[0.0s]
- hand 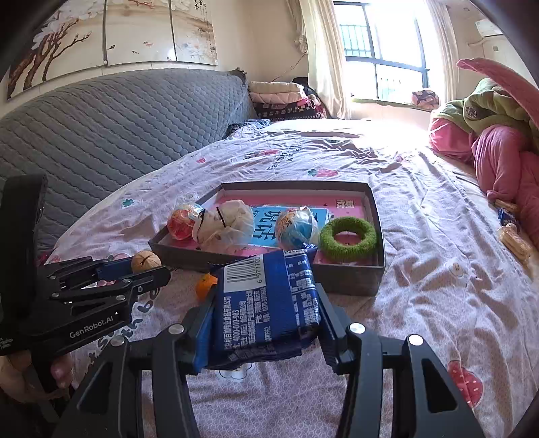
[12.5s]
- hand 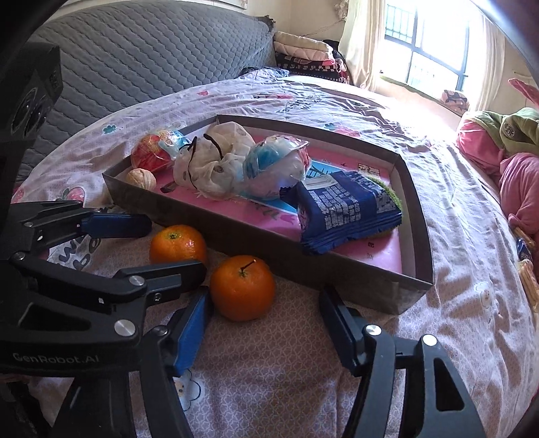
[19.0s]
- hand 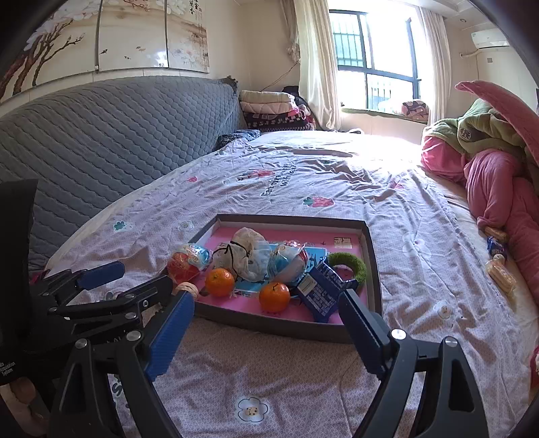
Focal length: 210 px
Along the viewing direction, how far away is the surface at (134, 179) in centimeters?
approximately 72.9 cm
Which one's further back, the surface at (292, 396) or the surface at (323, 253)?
the surface at (323, 253)
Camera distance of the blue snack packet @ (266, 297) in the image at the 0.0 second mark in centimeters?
approximately 9.2 cm
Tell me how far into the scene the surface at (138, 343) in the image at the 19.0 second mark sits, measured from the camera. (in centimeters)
approximately 6.1 cm
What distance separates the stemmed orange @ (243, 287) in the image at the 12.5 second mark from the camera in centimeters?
approximately 10.0 cm
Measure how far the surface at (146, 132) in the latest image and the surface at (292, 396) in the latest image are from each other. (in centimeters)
approximately 106.7 cm
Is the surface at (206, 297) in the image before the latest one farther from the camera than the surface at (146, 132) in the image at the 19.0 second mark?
nope
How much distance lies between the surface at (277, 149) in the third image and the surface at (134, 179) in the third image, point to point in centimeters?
approximately 68.6 cm
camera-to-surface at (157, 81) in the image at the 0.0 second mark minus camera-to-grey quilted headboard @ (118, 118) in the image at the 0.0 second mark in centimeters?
approximately 14.7 cm
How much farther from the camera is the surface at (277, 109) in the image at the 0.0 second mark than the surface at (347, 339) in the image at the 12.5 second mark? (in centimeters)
161.6 cm
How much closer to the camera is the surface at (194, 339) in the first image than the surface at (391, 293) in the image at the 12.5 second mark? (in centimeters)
3.2 cm
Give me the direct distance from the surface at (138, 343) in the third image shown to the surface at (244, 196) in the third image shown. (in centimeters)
approximately 51.0 cm
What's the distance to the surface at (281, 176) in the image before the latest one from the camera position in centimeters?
approximately 14.9 cm
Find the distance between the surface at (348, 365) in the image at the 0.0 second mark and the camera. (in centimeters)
approximately 6.1 cm
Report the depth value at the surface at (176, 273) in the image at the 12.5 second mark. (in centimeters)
approximately 9.9 cm
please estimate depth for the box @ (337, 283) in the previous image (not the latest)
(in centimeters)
approximately 11.4 cm
